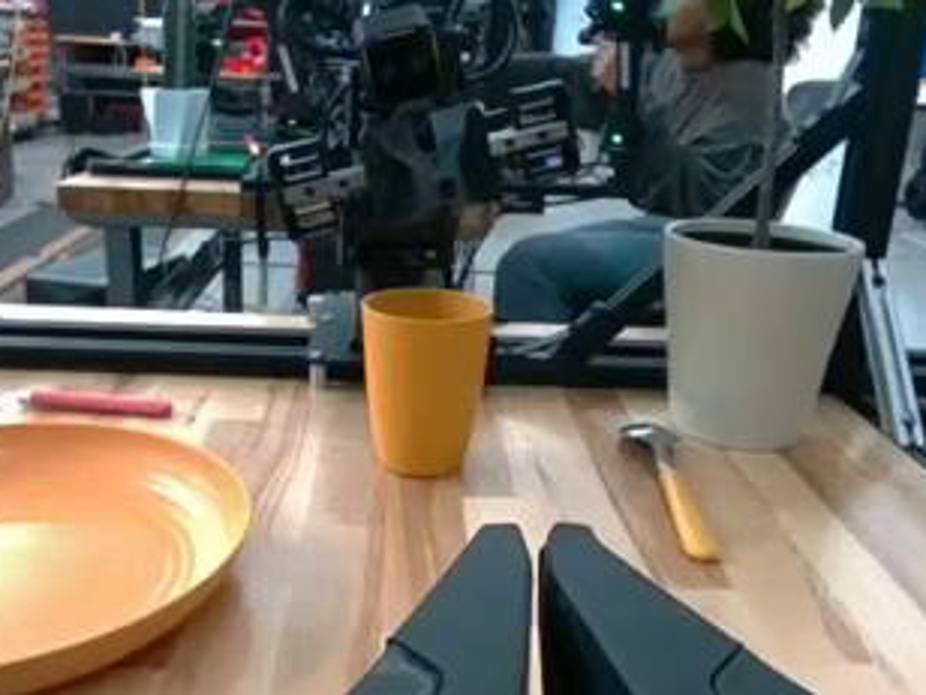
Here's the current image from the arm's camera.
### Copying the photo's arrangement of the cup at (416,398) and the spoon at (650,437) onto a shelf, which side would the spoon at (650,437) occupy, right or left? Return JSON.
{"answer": "right"}

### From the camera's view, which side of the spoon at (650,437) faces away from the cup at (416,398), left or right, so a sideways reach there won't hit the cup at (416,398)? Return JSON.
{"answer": "right"}

